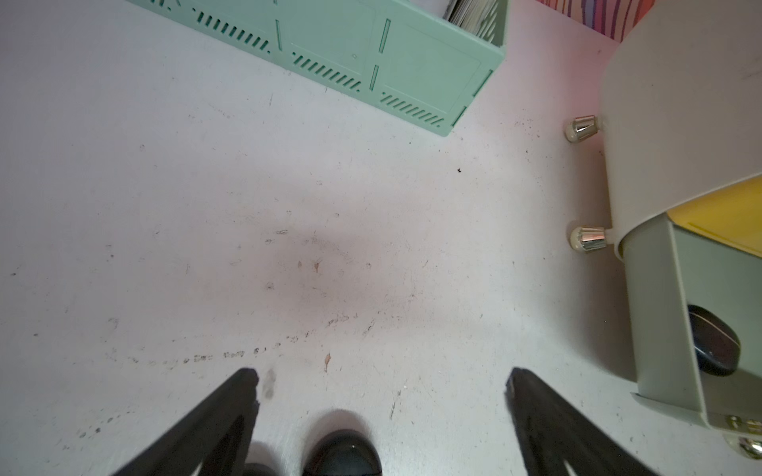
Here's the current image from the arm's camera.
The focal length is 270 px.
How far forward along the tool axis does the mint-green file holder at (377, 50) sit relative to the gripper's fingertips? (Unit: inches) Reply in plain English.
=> The mint-green file holder at (377, 50) lies ahead of the gripper tips, along the gripper axis, by 6.9in.
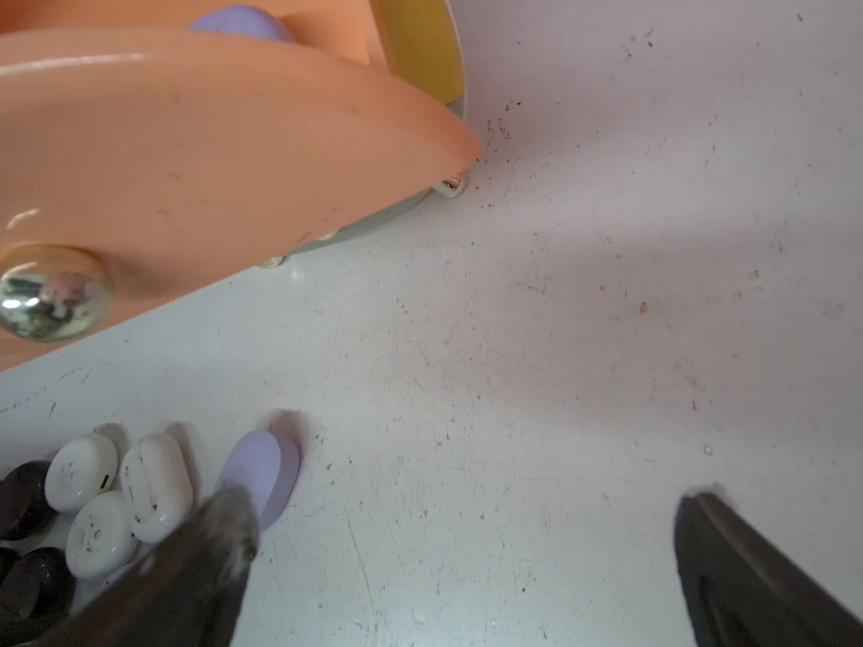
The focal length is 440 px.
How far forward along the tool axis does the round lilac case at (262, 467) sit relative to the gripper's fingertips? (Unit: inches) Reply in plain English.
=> The round lilac case at (262, 467) lies ahead of the gripper tips, along the gripper axis, by 5.0in.
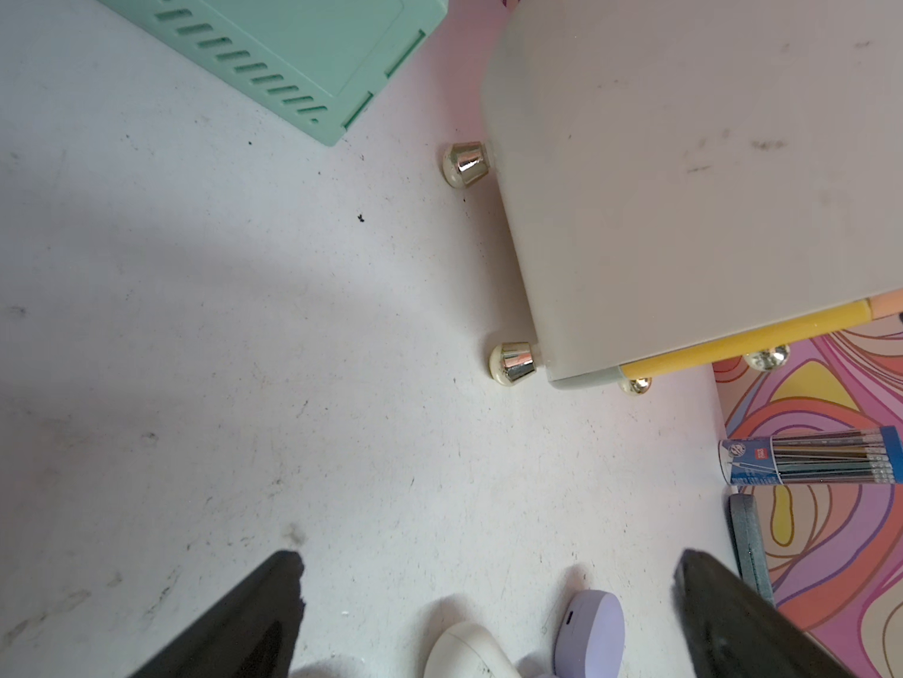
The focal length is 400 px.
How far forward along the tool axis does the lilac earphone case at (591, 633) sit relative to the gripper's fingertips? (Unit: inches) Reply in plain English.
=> The lilac earphone case at (591, 633) lies ahead of the gripper tips, along the gripper axis, by 3.0in.
